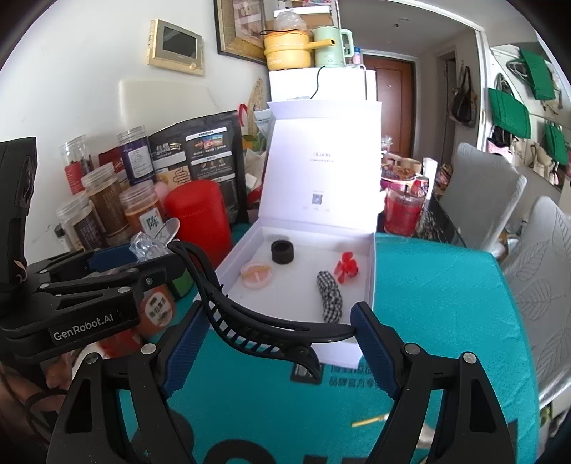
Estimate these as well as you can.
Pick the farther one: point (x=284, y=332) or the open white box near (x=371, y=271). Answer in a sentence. That's the open white box near (x=371, y=271).
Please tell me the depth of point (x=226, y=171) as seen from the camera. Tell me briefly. Around 0.428 metres.
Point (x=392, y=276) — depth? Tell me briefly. Roughly 0.339 metres.
